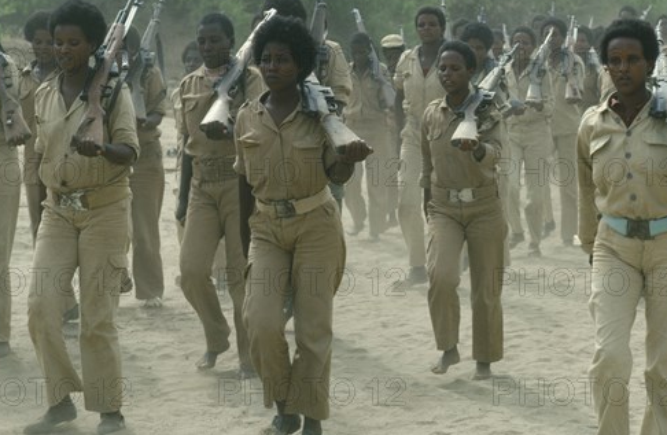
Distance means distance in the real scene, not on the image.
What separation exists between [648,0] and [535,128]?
28714mm

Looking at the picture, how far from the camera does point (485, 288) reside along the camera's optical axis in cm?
859

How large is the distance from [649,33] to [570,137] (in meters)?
8.48

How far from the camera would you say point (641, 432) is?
6.49 meters

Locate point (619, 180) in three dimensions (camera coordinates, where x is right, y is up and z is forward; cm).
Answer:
(127, 16, 636)

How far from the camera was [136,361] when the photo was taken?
31.0ft

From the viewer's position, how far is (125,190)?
759cm

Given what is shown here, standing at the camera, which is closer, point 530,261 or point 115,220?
point 115,220

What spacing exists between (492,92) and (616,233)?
89.9 inches

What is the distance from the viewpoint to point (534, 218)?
13773mm

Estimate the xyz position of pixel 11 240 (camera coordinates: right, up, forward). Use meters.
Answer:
(-2.13, -0.15, 9.52)

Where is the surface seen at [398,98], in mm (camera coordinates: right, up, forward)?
(557, 1020, 12234)

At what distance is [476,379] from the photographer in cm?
877

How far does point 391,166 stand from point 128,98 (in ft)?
25.3

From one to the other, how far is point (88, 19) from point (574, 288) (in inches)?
231

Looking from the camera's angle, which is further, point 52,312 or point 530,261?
point 530,261

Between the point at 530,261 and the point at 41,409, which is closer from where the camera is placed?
the point at 41,409

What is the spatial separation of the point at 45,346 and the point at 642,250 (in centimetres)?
315

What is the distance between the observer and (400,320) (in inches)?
421

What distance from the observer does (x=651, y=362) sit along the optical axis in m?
6.42

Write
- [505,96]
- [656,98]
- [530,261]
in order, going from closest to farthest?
[656,98] < [505,96] < [530,261]

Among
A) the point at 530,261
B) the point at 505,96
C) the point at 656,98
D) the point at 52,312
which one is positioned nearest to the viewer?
the point at 656,98

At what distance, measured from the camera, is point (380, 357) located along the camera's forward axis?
9.53 m
